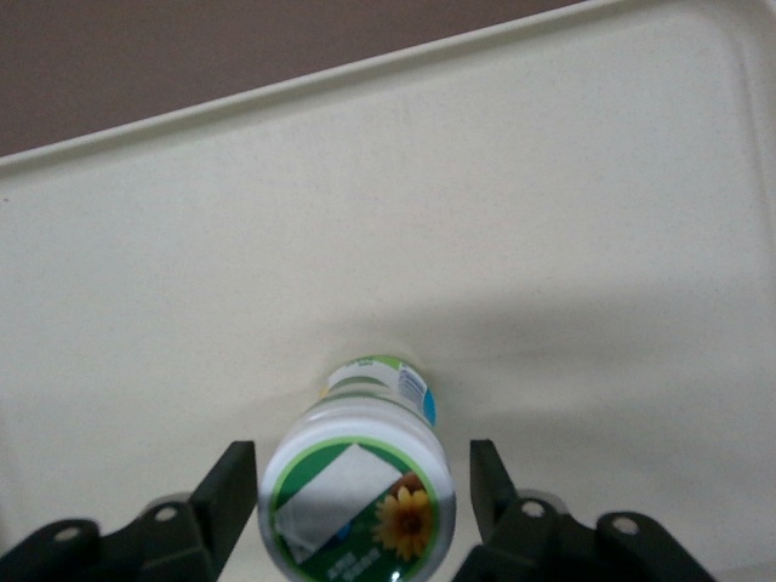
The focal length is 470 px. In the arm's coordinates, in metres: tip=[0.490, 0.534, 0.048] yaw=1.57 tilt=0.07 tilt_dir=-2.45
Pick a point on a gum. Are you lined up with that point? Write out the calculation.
Gum: at (359, 492)
Where the gripper would land: (364, 452)
Error right in the image ≈ 0.001 m
Error up in the image ≈ -0.001 m
Image right, in the arm's axes = (cos(yaw), sin(yaw)) = (cos(1.57), sin(1.57)) = (0.001, 1.000)
Image up, in the arm's axes = (-sin(yaw), cos(yaw)) = (-1.000, 0.001)
Move = error right · image right + error up · image up = 0.001 · (0.001, 1.000) + (-0.001) · (-1.000, 0.001) = (0.001, 0.001) m
New position = tip + move = (0.490, 0.534) + (0.001, 0.001) = (0.491, 0.535) m
Distance to move = √(0.001² + 0.001²) = 0.001 m
Lined up (within 0.02 m)? 0.001 < 0.02, so yes
